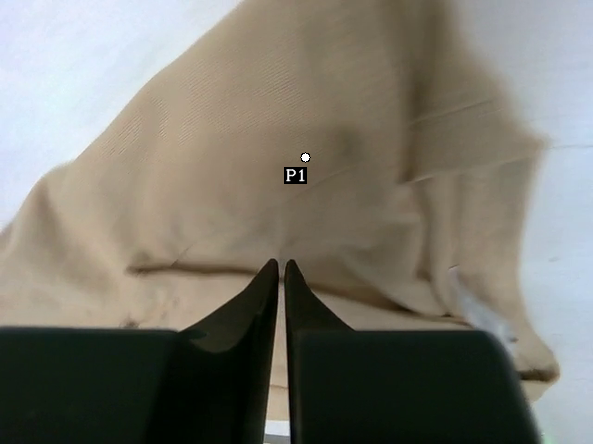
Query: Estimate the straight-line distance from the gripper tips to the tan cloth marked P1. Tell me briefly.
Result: Something like 4.8 cm.
